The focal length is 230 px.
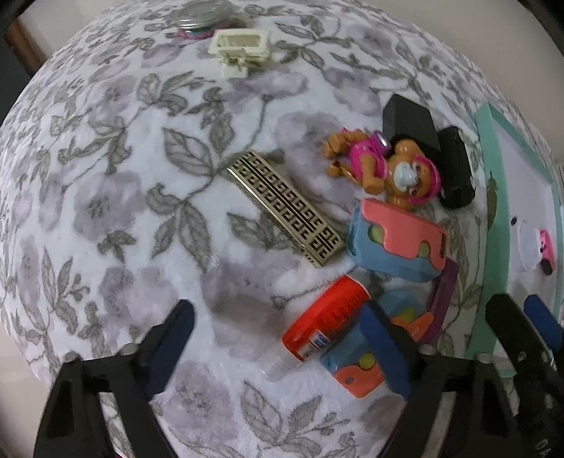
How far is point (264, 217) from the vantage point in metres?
0.14

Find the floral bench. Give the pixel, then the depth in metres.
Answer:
(135,193), 0.137 metres

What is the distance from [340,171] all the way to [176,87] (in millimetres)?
158

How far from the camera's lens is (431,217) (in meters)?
0.15

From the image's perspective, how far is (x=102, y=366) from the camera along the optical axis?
4.9cm

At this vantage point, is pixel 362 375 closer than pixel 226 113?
Yes

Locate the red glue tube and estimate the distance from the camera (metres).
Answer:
(323, 325), 0.109 metres

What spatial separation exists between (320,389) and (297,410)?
0.069 ft

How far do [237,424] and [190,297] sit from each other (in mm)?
94

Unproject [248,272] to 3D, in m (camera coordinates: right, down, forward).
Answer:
(-0.020, 0.025, 0.132)

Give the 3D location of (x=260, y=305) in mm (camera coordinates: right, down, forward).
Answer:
(-12, 45, 128)

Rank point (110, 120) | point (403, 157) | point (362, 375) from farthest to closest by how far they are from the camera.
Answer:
point (110, 120) > point (403, 157) > point (362, 375)

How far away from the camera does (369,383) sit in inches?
3.99

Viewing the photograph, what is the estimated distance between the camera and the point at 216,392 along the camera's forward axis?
0.11 m

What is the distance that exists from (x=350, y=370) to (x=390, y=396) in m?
0.06

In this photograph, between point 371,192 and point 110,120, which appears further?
point 110,120

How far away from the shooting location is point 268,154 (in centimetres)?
14.8

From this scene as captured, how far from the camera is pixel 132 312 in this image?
119 mm

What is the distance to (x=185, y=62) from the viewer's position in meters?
0.17
